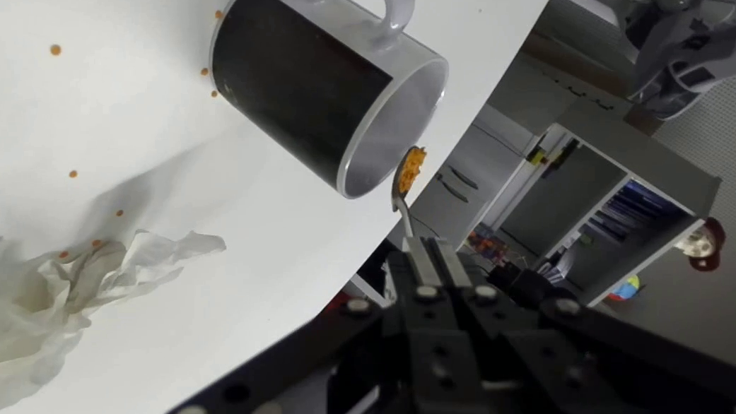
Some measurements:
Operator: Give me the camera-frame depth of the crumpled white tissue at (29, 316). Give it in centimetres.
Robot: 22.3
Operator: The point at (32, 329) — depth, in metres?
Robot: 0.219
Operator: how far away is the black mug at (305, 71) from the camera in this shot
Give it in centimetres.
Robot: 22.6
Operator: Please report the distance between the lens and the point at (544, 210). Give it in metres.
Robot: 2.777
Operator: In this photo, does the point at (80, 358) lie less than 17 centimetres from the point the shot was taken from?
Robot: nope
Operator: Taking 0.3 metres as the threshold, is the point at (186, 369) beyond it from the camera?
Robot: yep
